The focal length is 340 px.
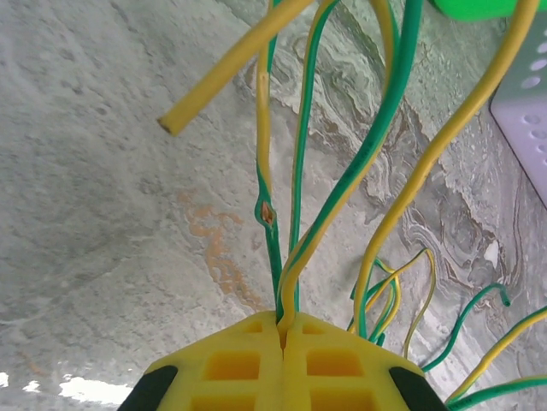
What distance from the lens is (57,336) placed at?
0.339 feet

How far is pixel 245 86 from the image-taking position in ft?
0.426

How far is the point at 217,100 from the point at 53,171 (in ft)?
0.193

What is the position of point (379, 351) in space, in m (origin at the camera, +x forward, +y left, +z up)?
(0.069, -0.021, -0.030)

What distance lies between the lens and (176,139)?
0.117 meters

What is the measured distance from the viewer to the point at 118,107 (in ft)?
0.351

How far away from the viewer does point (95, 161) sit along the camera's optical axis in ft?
0.344

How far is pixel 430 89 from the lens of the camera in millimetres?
189

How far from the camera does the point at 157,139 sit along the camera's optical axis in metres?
0.114

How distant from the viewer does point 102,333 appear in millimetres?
110

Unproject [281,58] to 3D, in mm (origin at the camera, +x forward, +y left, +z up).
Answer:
(137, -2, 60)

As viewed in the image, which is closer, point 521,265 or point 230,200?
point 230,200

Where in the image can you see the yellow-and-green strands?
(295, 213)

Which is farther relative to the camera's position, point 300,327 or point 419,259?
point 419,259

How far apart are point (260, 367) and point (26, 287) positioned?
0.079 meters

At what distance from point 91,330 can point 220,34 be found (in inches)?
4.40

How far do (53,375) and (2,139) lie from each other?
0.238ft

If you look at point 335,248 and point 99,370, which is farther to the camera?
point 335,248
